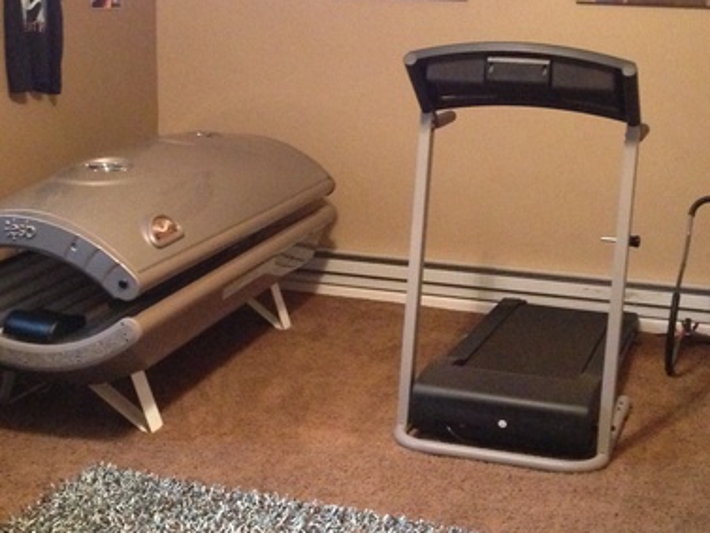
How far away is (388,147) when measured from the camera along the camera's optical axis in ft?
17.2

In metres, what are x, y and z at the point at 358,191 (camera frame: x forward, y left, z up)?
(5.35, -0.02, 0.32)

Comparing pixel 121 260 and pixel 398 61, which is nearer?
pixel 121 260

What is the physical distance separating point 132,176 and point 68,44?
996 millimetres

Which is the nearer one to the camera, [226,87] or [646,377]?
[646,377]

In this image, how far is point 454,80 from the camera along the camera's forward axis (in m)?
3.59

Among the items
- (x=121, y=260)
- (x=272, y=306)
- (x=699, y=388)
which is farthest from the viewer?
(x=272, y=306)

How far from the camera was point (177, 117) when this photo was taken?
5481mm

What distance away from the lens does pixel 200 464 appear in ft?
11.9

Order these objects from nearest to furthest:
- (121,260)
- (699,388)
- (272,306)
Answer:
(121,260), (699,388), (272,306)

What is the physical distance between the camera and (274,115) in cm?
537

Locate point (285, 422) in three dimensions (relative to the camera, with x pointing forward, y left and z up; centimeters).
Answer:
(397, 22, -50)

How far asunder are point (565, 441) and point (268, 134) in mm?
2254

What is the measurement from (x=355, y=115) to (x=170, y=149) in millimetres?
1057

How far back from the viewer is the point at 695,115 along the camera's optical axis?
486cm

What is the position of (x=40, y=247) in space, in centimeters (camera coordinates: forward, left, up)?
(357, 90, 5)

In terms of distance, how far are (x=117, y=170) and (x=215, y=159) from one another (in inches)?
21.4

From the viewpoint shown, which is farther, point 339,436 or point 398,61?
point 398,61

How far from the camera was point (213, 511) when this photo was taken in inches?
129

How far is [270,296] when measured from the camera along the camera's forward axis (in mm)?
5236

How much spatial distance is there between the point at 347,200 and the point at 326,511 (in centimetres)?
225

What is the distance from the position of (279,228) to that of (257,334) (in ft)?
1.47

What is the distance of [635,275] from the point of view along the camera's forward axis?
504cm
